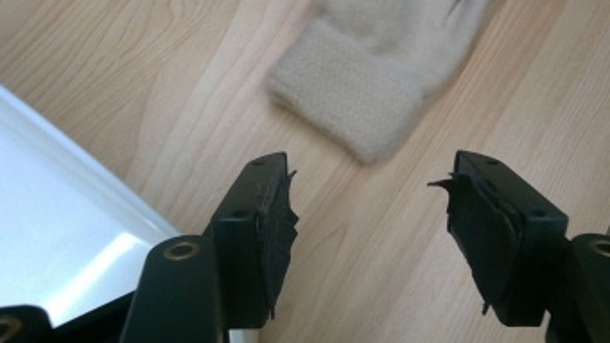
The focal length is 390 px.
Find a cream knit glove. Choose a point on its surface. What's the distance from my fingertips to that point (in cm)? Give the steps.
Where the fingertips would meet: at (379, 197), depth ~ 11.2 cm
Cream knit glove: at (379, 51), depth ~ 21.4 cm
Forward = object depth - fingertip depth = 21.4 - 11.2 = 10.2 cm
Right of the fingertips ~ 0.9 cm
Down from the fingertips ~ -7.9 cm
Distance = sqrt(forward**2 + right**2 + down**2) = sqrt(10.2**2 + 0.9**2 + (-7.9)**2) = 12.9 cm
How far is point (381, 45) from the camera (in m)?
0.21
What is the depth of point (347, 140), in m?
0.20
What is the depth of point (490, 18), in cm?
24.9
